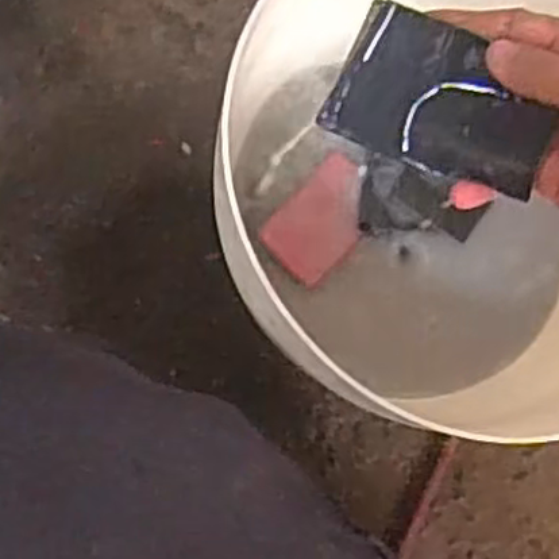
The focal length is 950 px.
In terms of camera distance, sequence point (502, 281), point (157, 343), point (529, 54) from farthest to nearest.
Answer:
point (157, 343) → point (502, 281) → point (529, 54)

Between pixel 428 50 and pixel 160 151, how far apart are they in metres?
0.39

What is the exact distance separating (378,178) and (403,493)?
0.888ft

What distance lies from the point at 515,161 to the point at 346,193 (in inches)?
9.67

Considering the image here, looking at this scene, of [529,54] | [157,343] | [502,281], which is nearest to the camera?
[529,54]

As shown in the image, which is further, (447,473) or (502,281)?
(447,473)

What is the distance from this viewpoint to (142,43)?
0.83 meters

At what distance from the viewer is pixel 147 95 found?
0.82 m

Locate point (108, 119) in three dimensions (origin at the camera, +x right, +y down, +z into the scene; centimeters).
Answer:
(-14.5, -13.6, 81.4)

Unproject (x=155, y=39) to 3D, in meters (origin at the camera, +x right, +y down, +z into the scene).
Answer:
(-0.106, -0.205, 0.827)

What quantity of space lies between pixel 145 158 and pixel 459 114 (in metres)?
0.39

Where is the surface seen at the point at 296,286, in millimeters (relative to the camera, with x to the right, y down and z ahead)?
(12, 6, 698)

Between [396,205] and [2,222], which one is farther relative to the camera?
[2,222]

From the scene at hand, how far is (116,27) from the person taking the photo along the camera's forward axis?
83.0cm

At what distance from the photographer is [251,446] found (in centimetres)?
48.0

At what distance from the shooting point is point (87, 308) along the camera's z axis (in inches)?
31.03

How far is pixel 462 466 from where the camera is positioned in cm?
81.1

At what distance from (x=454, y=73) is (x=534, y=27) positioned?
41 millimetres

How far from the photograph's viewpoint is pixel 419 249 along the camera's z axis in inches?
28.30

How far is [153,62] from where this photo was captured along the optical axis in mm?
823

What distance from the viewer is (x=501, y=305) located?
2.337ft

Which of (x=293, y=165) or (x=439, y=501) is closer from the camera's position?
(x=293, y=165)

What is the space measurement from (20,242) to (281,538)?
0.43 m
